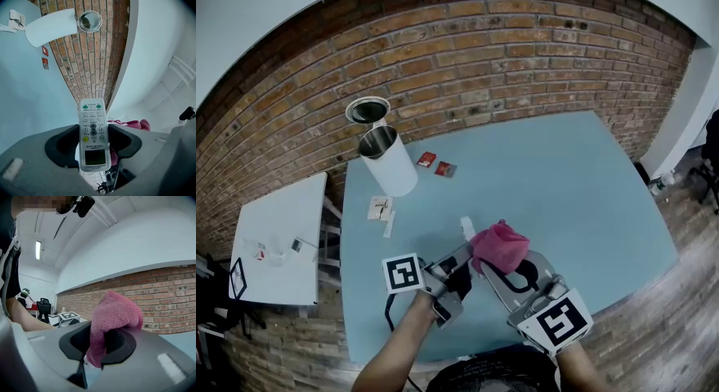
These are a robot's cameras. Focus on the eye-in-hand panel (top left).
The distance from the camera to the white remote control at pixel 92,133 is 7.9 cm.
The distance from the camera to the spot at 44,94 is 22.0 cm.
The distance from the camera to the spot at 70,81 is 59.7 cm.
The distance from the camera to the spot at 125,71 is 57.3 cm.
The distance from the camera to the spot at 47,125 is 19.2 cm.
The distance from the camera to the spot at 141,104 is 221.1 cm.
